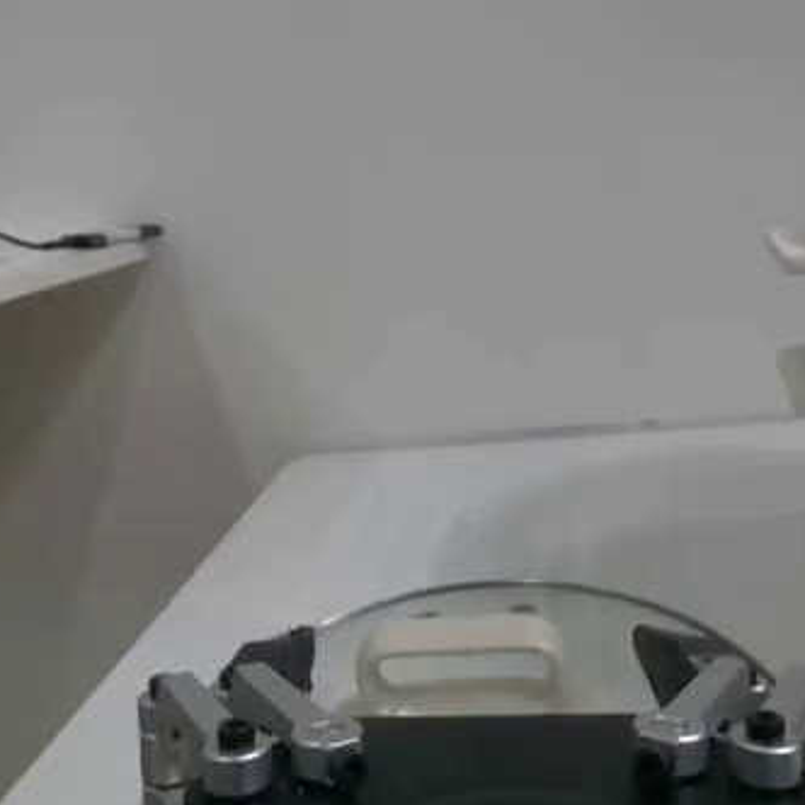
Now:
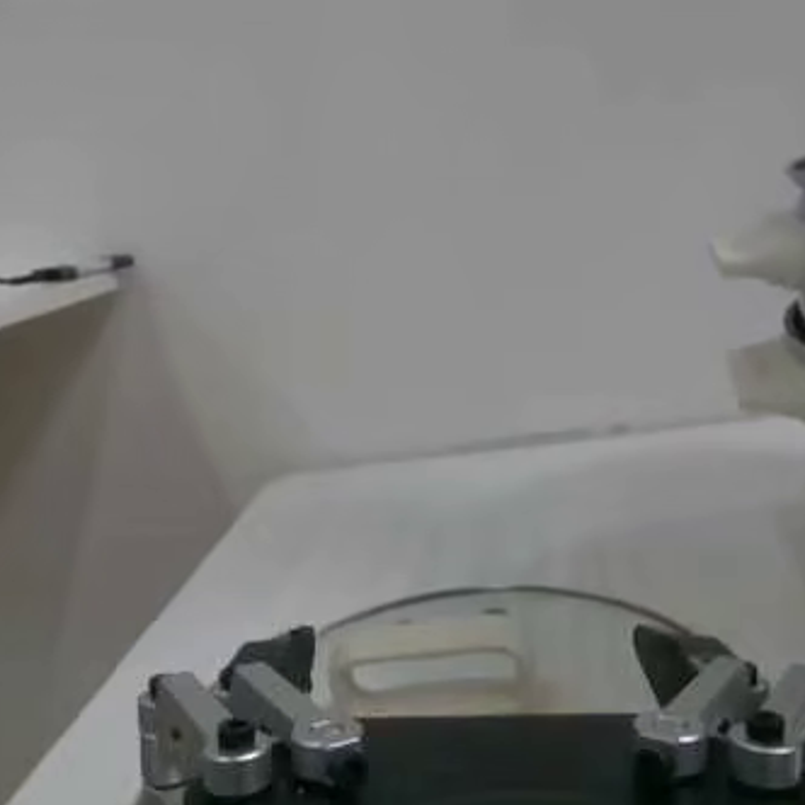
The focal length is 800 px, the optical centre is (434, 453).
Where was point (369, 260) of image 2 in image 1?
[403, 241]
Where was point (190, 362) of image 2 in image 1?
[215, 337]
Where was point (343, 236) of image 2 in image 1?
[377, 215]
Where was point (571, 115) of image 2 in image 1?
[617, 99]
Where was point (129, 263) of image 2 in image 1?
[158, 233]
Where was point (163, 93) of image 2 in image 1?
[200, 61]
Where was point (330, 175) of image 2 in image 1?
[367, 152]
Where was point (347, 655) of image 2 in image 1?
[375, 648]
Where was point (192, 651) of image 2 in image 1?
[210, 631]
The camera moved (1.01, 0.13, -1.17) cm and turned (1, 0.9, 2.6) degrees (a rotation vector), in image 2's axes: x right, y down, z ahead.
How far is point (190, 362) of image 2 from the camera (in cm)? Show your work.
Same point in image 1: (215, 337)
Lens distortion: small
Corrected for the turn = (215, 337) rotated by (-1, -0.9, -2.6) degrees = (197, 361)
Shift in x = 197 − 190 = 7 px, too small to triangulate
Depth ≈ 72.9 cm
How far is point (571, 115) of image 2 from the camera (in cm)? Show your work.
Same point in image 1: (617, 99)
Lens distortion: small
Corrected for the turn = (617, 99) rotated by (-1, -0.9, -2.6) degrees = (587, 109)
Shift in x = 587 − 571 = 16 px
Pixels from centre = 587 − 434 = 153 px
Depth = (focal length × move right − pixels from centre × move ahead) / shift = (800 × 1.01 − 153 × (-1.17)) / 16 = (808 − (-179.01)) / 16 = 987.01 / 16 = 61.7 cm
